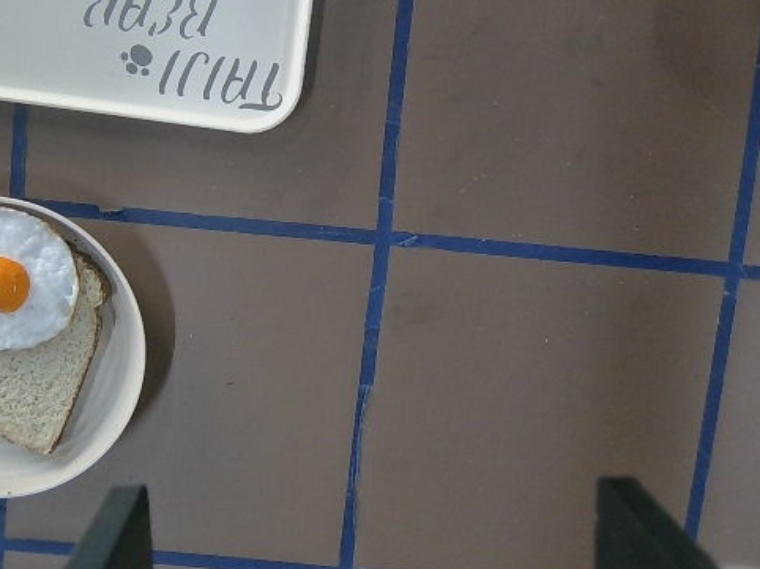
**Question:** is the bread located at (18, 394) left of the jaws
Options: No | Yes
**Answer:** Yes

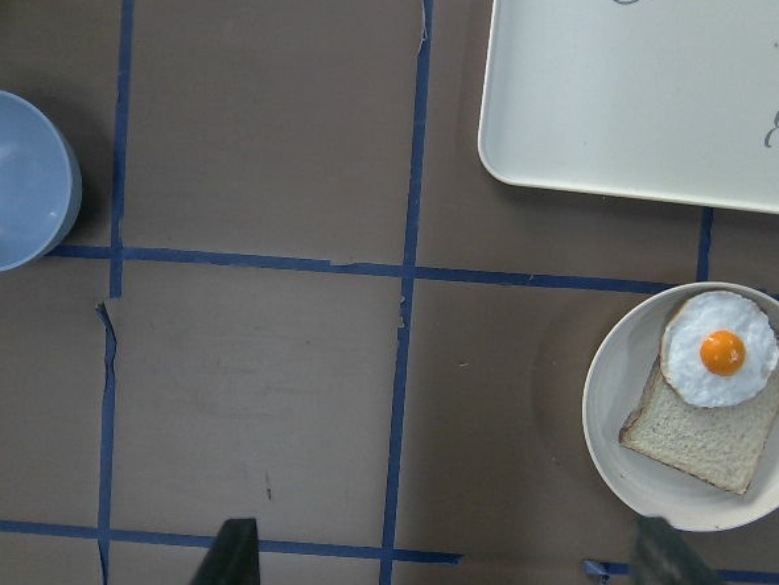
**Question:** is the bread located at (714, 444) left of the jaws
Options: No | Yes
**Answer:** No

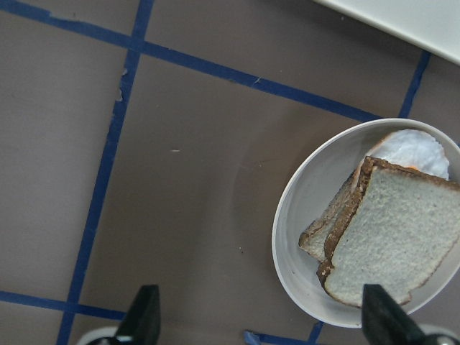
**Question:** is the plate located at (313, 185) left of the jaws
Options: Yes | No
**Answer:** No

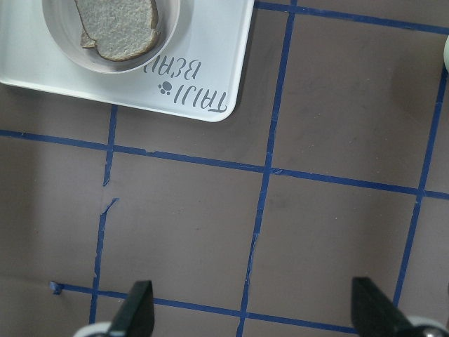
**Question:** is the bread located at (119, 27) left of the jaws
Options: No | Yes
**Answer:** Yes

